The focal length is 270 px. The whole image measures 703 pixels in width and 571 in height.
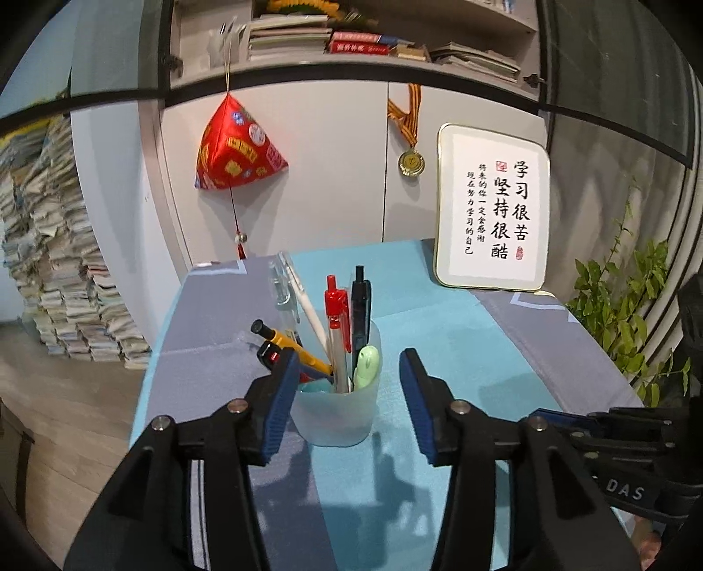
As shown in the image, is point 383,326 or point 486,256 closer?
point 383,326

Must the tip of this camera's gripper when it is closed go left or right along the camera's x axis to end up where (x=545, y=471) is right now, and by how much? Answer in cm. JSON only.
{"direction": "right", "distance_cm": 5.1}

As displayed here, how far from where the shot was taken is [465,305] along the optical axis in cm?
33.9

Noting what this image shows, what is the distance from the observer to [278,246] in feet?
2.16

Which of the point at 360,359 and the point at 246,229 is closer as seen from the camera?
the point at 360,359

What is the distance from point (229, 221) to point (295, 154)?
0.739 feet

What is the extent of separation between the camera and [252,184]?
0.55 metres

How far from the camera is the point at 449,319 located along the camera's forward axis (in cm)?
31.8

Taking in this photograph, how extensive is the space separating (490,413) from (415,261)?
0.27m

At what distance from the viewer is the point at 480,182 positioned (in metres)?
0.34

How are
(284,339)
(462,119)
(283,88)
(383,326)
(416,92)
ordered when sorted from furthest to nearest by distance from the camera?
1. (462,119)
2. (416,92)
3. (283,88)
4. (383,326)
5. (284,339)

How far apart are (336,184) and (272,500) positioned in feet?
1.97

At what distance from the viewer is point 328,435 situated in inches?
7.07

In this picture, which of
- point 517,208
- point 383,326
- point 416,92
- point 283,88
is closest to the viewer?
point 383,326

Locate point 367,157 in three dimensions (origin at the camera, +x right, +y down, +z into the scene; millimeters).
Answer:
(33, -296, 569)

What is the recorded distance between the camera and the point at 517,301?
34.3 cm

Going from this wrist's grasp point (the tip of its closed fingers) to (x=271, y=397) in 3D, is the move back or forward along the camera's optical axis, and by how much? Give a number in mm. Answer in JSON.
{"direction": "back", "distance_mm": 49}

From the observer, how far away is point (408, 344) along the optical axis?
28.9 cm

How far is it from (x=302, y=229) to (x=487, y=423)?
63.0cm

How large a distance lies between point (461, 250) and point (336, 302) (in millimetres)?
268

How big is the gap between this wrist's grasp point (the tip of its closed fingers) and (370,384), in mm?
33

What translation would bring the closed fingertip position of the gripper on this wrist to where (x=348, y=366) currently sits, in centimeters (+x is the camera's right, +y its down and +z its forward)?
(-0.3, 1.7, 3.9)

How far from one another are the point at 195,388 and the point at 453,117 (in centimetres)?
73.0

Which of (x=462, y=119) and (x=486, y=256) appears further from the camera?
(x=462, y=119)

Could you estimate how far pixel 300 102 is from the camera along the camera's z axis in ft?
1.53

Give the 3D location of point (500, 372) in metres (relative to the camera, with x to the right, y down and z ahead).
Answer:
(0.160, 0.093, 0.251)

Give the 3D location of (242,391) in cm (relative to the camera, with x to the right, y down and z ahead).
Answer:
(-10.8, 10.2, 23.3)
